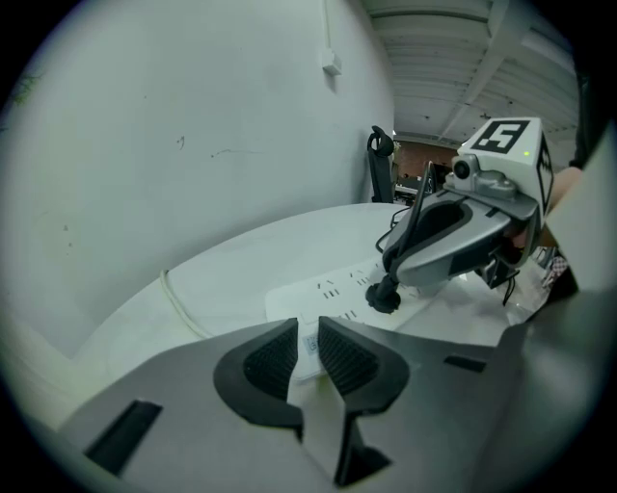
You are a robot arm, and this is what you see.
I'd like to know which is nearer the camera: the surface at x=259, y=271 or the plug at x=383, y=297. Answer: The plug at x=383, y=297 is closest.
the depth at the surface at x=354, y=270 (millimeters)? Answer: About 168 millimeters from the camera.
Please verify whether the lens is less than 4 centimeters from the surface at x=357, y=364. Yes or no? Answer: No.
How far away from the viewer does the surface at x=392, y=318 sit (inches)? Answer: Its depth is about 4.9 inches.
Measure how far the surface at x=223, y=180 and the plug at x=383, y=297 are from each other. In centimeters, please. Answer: 34.4 centimeters
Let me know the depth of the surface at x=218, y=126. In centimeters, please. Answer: 21.3 centimeters, roughly.
